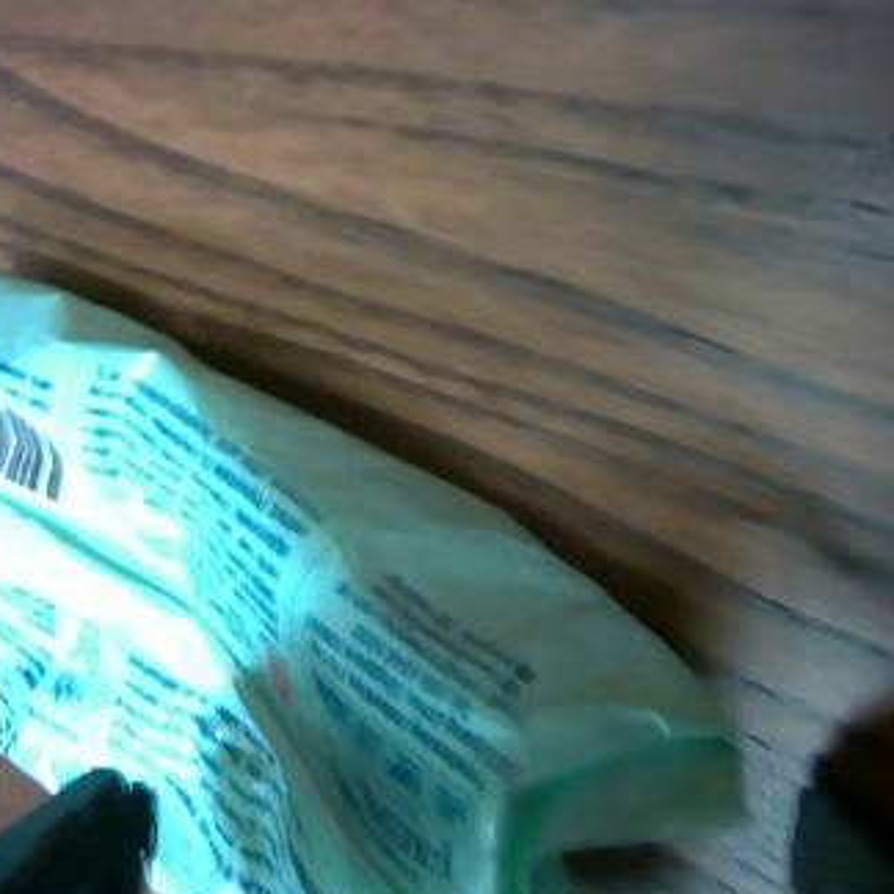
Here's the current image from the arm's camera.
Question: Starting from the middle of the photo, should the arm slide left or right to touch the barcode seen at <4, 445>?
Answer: Left.

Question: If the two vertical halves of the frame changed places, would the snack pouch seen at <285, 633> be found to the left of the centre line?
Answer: No.

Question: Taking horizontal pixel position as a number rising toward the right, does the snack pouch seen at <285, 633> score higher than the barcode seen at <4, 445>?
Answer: Yes.

